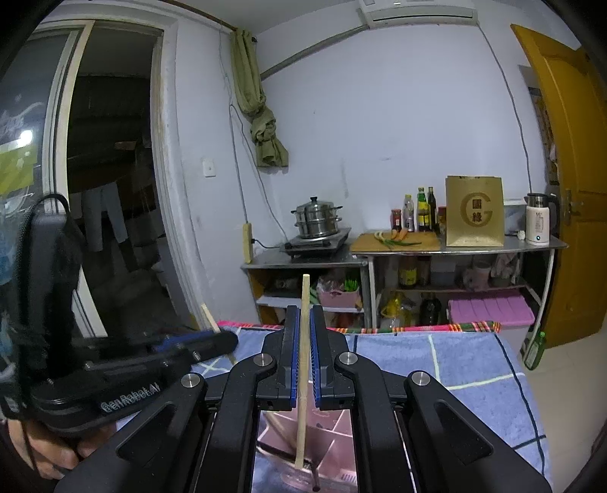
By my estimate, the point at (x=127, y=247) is two hundred sixty-seven centimetres from the camera.
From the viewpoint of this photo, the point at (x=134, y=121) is two hundred centimetres away.
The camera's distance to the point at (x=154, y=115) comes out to ninety-five centimetres.
